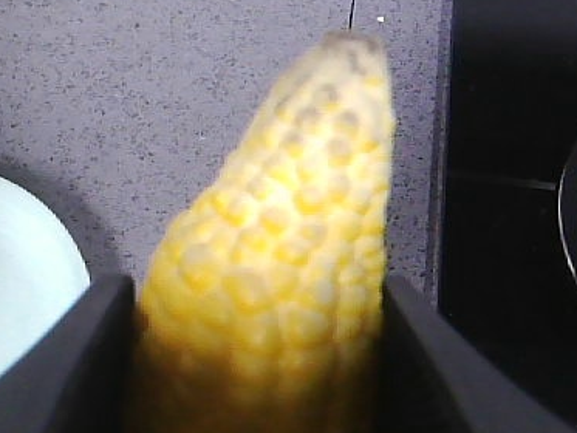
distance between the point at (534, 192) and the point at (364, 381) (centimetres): 33.5
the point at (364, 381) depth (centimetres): 11.1
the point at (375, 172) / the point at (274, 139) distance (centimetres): 1.5
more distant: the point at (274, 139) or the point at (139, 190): point at (139, 190)
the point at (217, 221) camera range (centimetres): 10.8
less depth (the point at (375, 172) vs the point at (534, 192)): point at (375, 172)
